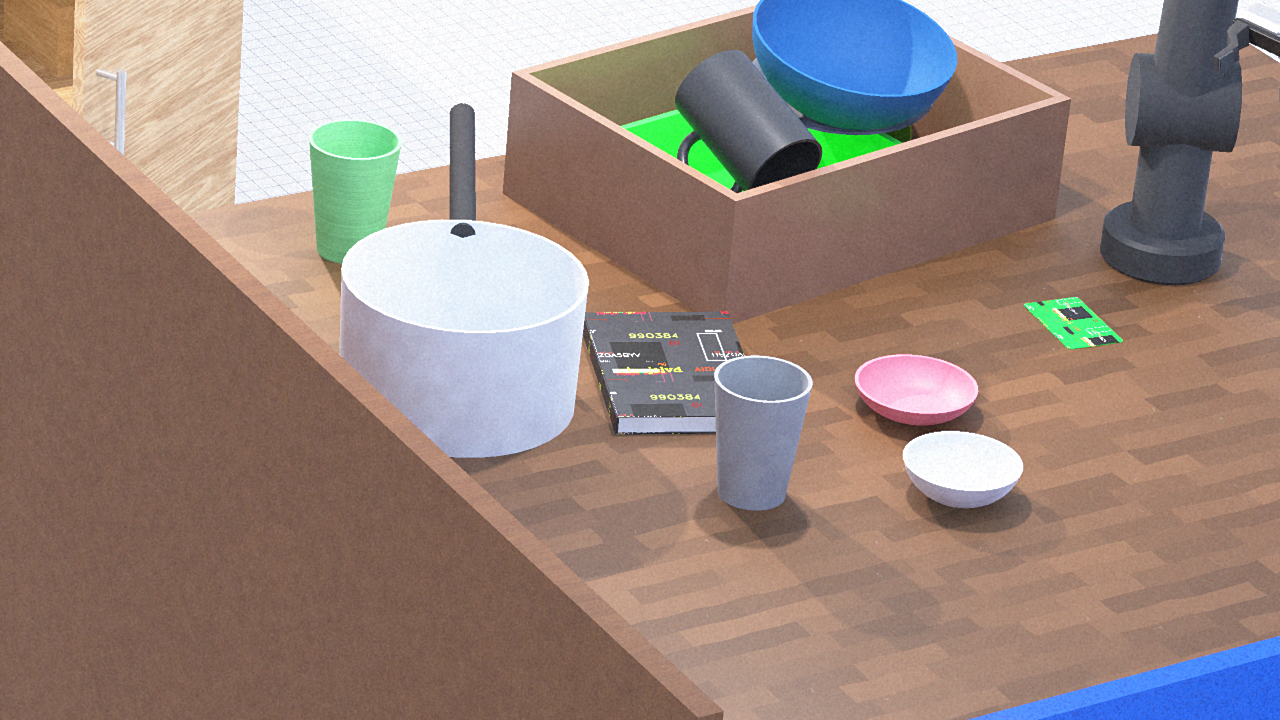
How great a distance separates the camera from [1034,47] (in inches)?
269.93

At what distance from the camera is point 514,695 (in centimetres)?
330.0

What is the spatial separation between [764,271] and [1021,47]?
2895 millimetres

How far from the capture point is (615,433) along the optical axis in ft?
12.562

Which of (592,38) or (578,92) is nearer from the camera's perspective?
(578,92)

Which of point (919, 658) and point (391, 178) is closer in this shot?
point (919, 658)

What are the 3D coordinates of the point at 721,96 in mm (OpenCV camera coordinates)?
(70, -226, 4033)

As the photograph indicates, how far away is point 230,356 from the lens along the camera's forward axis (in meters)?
3.603

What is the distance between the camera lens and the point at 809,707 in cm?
348.3

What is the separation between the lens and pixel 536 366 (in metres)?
3.758

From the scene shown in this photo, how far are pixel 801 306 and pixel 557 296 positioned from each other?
27.4 cm

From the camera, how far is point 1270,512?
12.475 feet

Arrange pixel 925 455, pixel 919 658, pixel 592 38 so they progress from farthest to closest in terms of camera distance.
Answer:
pixel 592 38 > pixel 925 455 > pixel 919 658

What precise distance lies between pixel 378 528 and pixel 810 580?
38.8cm

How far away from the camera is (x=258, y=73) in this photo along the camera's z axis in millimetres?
6560

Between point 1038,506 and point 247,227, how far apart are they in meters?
0.774

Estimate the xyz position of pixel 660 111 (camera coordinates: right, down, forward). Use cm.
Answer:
(1.9, -22.6, 428.3)
